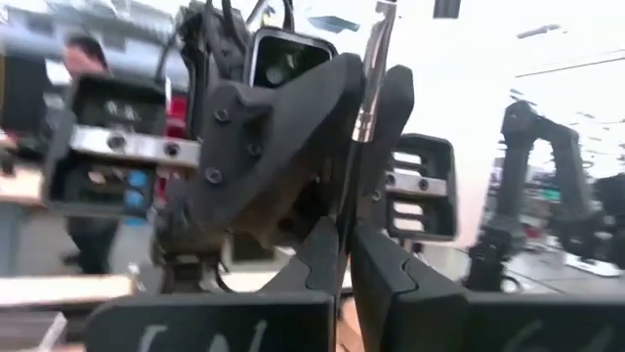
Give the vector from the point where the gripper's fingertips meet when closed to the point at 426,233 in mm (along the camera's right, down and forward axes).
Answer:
(44, 8, 45)

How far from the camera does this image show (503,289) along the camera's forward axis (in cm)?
65.8

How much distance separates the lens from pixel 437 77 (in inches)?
13.56

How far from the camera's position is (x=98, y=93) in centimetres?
13.3

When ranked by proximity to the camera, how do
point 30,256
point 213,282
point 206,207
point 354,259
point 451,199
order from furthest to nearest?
point 30,256
point 213,282
point 451,199
point 206,207
point 354,259

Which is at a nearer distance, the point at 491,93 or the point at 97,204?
the point at 97,204

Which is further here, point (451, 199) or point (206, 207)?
point (451, 199)

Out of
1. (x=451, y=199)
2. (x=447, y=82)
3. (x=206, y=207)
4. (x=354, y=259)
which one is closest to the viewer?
(x=354, y=259)

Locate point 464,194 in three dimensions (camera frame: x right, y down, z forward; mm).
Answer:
(167, 17, 352)

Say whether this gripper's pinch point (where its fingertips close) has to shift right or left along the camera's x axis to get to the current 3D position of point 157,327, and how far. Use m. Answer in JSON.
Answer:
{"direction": "left", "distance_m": 0.028}

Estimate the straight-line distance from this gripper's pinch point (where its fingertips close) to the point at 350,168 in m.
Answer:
0.026

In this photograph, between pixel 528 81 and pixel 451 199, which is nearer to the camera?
pixel 451 199

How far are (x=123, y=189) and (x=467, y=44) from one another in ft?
1.124

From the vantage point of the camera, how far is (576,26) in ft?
10.071

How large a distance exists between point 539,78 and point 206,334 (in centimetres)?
415.8

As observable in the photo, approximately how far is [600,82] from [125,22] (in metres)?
5.074

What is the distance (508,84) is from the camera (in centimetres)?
35.9

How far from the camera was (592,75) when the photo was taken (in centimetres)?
298.8

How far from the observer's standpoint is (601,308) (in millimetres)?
35

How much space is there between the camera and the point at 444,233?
15.6 centimetres

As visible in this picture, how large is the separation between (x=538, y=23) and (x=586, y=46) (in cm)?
48.9

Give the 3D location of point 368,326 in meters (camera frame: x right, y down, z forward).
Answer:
(0.013, 0.036, 0.078)

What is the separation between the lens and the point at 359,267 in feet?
0.272

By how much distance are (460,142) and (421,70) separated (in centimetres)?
9.0

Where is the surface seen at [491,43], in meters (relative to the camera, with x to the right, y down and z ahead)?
(0.185, -0.141, 0.328)

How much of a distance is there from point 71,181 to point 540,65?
4.223 metres

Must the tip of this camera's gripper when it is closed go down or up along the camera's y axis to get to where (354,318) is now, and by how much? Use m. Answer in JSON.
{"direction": "down", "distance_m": 0.172}
